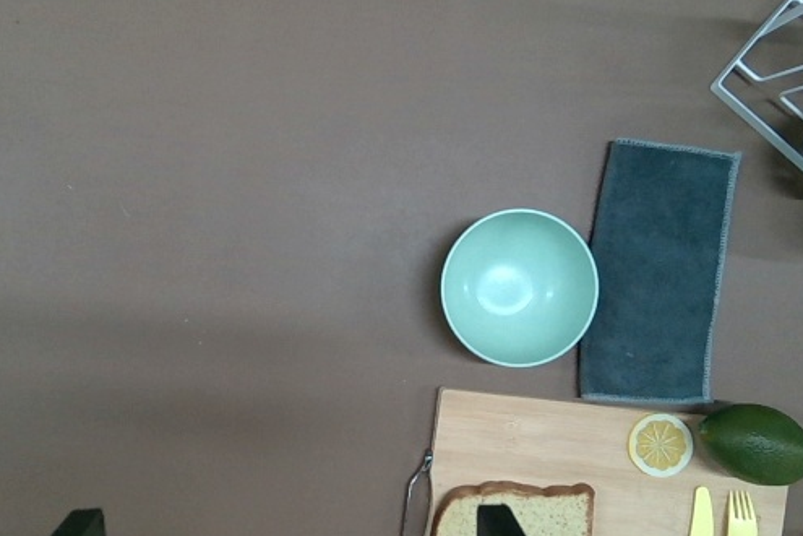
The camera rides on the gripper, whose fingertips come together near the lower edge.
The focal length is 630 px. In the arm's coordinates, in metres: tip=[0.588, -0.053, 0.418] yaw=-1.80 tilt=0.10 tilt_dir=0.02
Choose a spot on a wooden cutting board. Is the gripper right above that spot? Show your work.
Wooden cutting board: pixel (490, 437)
Spot straight below the gripper: (330, 343)
Error right in the picture ≈ 0.146 m
Error up in the picture ≈ -0.086 m
Picture right, in the arm's axes = (cos(yaw), sin(yaw)) = (cos(-1.80), sin(-1.80)) = (-0.227, -0.974)
Picture up, in the arm's axes = (-sin(yaw), cos(yaw)) = (0.974, -0.227)
Move = error right × picture right + error up × picture up = 0.146 × (-0.227, -0.974) + (-0.086) × (0.974, -0.227) = (-0.117, -0.123) m
Target = tip + move = (0.588, -0.053) + (-0.117, -0.123) = (0.471, -0.176) m
Distance to move = √((-0.117)² + (-0.123)²) = 0.170 m
Lined up (within 0.02 m)? 0.170 ≥ 0.02, so no
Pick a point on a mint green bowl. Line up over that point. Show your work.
Mint green bowl: pixel (519, 272)
Spot straight below the gripper: (330, 343)
Error right in the picture ≈ 0.173 m
Error up in the picture ≈ 0.065 m
Picture right, in the arm's axes = (cos(yaw), sin(yaw)) = (cos(-1.80), sin(-1.80)) = (-0.227, -0.974)
Picture up, in the arm's axes = (-sin(yaw), cos(yaw)) = (0.974, -0.227)
Move = error right × picture right + error up × picture up = 0.173 × (-0.227, -0.974) + 0.065 × (0.974, -0.227) = (0.024, -0.183) m
Target = tip + move = (0.588, -0.053) + (0.024, -0.183) = (0.612, -0.236) m
Distance to move = √(0.024² + (-0.183)²) = 0.185 m
Already lined up (within 0.02 m)? 0.185 ≥ 0.02, so no
